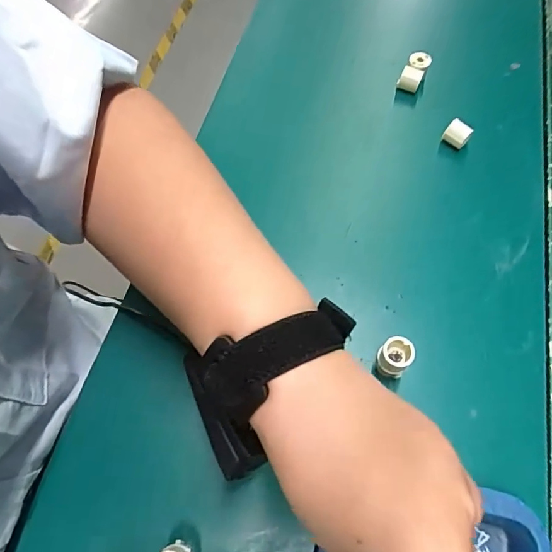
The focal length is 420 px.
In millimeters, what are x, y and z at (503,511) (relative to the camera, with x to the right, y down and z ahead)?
(126, 130, 230)

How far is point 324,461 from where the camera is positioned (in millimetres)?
173

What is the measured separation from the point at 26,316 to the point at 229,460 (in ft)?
0.494

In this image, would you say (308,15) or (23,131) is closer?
(23,131)

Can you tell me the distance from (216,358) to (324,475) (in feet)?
0.219

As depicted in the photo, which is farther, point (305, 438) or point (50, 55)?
point (50, 55)

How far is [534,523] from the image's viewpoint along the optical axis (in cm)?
22.7

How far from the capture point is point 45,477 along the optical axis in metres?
0.269

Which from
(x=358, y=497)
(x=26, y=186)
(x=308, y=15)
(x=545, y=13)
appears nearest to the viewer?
(x=358, y=497)

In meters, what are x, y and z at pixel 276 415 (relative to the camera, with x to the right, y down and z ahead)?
(0.000, 0.059, 0.175)

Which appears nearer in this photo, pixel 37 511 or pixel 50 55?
pixel 50 55

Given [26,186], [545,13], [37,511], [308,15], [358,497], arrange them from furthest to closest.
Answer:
[308,15]
[545,13]
[37,511]
[26,186]
[358,497]

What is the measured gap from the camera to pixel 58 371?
287mm

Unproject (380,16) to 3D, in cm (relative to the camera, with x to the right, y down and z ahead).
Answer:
(20.5, -51.1, 82.1)

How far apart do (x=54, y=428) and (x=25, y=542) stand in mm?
66

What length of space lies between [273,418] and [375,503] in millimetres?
52

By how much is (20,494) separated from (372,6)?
926 millimetres

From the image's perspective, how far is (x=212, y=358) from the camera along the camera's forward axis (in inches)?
7.40

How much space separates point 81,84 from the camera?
0.200 m

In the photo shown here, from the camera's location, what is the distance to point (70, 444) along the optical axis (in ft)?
0.917

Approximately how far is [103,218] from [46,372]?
0.126 m

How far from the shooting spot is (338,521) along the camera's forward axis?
0.170 metres

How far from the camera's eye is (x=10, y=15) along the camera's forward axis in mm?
198
